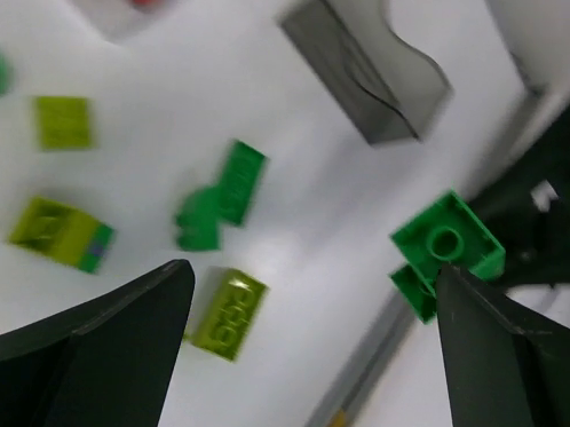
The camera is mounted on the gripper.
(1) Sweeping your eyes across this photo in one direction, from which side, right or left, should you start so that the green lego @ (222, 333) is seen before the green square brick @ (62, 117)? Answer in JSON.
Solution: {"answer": "right"}
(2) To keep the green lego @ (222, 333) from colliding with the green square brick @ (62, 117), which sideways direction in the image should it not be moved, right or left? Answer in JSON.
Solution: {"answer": "left"}
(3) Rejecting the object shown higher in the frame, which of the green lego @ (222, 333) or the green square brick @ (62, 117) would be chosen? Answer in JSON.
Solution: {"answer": "the green lego"}
